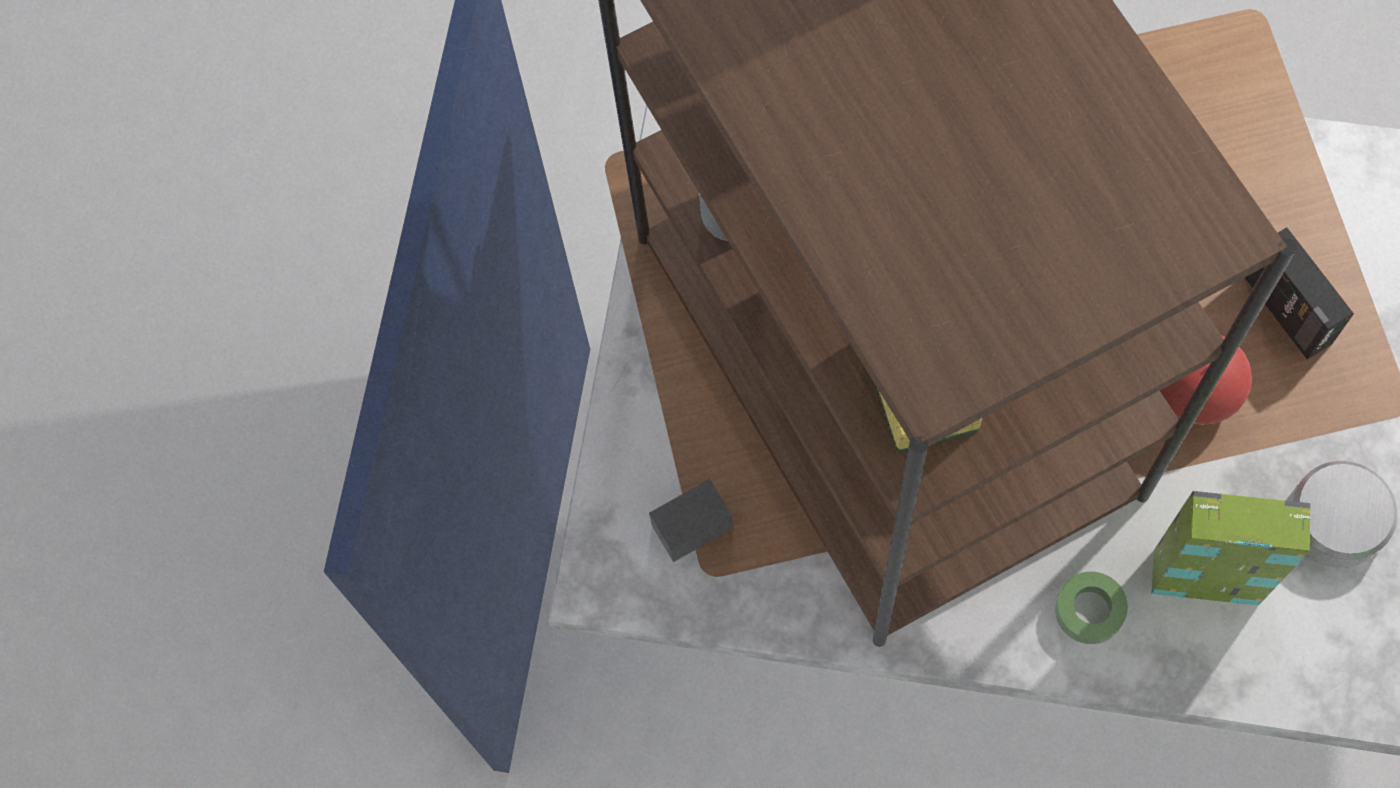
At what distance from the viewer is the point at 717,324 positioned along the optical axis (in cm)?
176.4

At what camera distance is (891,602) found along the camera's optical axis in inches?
60.40

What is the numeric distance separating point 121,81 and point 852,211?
195.1cm

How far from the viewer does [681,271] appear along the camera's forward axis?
5.848 ft

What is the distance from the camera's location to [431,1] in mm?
2942

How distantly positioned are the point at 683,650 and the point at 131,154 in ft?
3.525

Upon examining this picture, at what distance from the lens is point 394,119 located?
2.879 meters

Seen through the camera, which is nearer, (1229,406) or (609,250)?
(1229,406)

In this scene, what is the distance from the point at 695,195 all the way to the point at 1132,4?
1.475 meters

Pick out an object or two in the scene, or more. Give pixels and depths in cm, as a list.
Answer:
- block (691, 520): 168.1 cm

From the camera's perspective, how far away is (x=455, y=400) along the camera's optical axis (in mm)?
1929

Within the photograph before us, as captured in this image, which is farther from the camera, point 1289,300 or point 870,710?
point 870,710

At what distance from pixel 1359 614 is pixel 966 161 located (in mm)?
660

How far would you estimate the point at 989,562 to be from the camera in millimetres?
1683

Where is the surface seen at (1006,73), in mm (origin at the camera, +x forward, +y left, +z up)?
(1266, -193, 201)

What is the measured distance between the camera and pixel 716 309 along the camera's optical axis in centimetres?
176.9

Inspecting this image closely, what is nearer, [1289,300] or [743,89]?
[743,89]

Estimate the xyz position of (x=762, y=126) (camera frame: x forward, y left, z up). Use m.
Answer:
(1.260, -0.039, 0.167)
